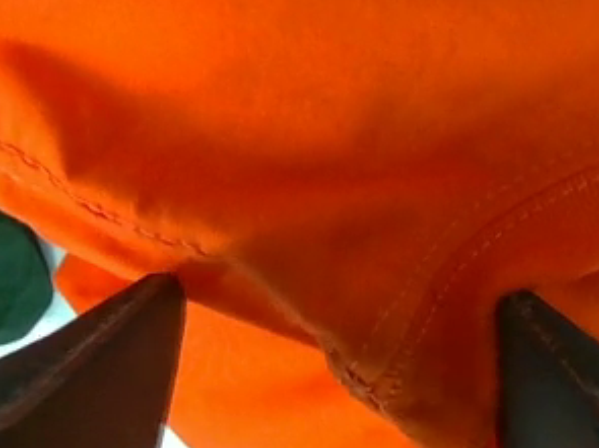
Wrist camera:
Operator: What's the range from the camera to the orange cloth near (386, 110)?
Robot: It's 5.0 inches away.
